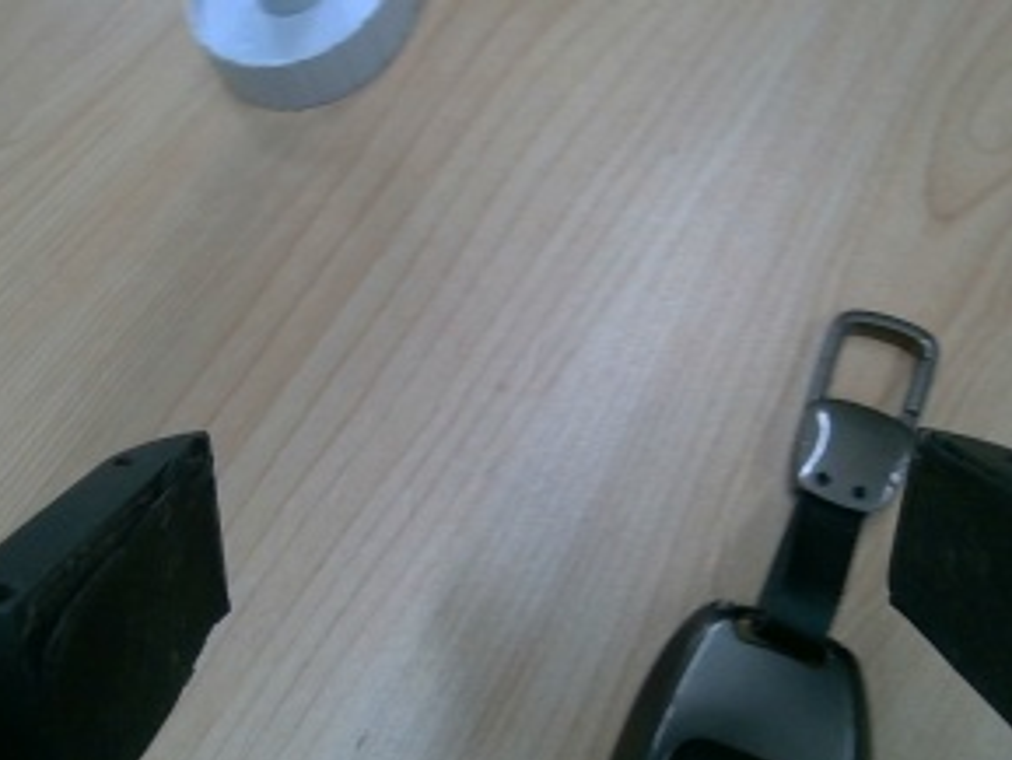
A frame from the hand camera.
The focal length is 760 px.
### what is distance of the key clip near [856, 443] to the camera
Roughly 14.5 cm.

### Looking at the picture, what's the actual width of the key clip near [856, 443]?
Roughly 2.0 cm.

